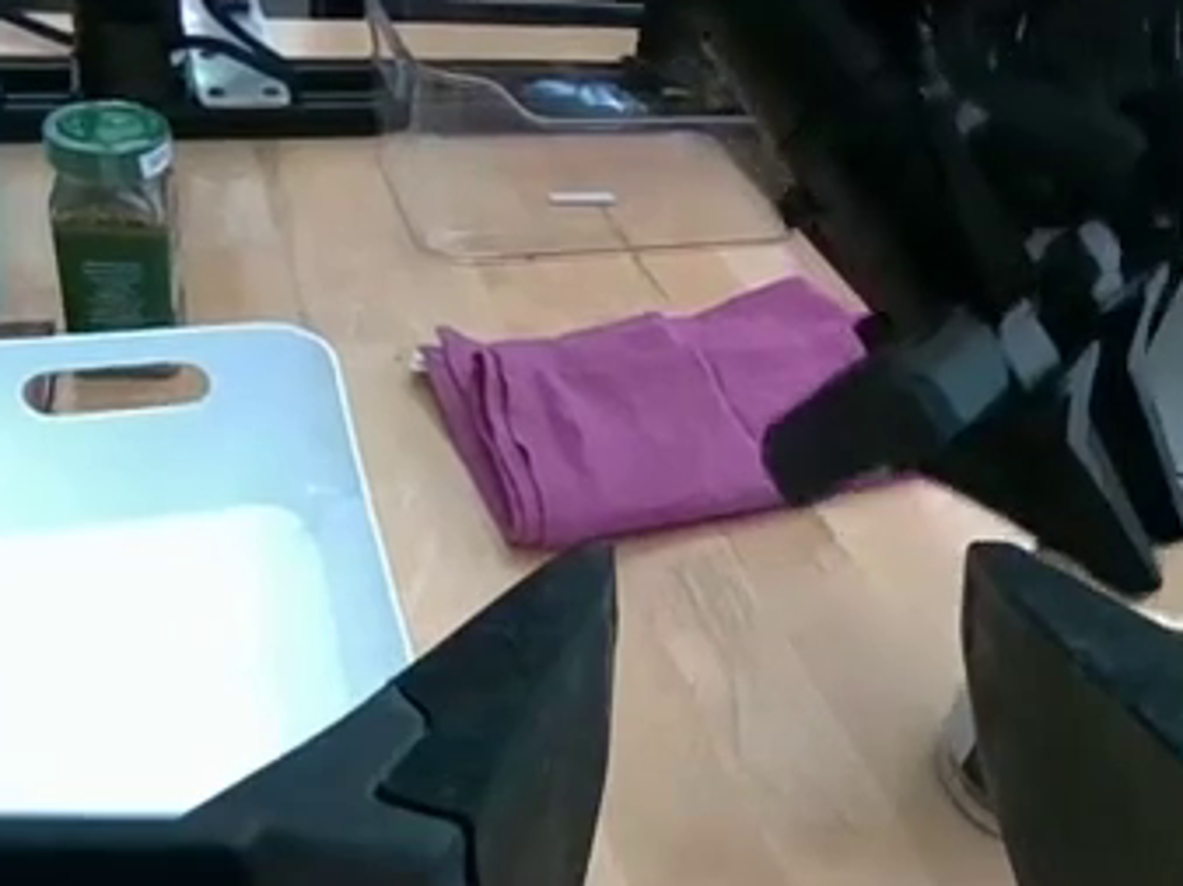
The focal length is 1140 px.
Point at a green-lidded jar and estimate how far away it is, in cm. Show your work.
Location: (106, 138)
Edge pixels: (50, 219), (172, 213)
Apparent size = √((172 − 50)² + (219 − 213)²) = 122 px
True size ≈ 4.4 cm
Depth = focal length × true size / apparent size = 1140 × 4.4 / 122 = 41.1 cm
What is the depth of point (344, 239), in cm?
59.4
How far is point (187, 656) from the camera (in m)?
0.375
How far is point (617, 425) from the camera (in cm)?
48.8
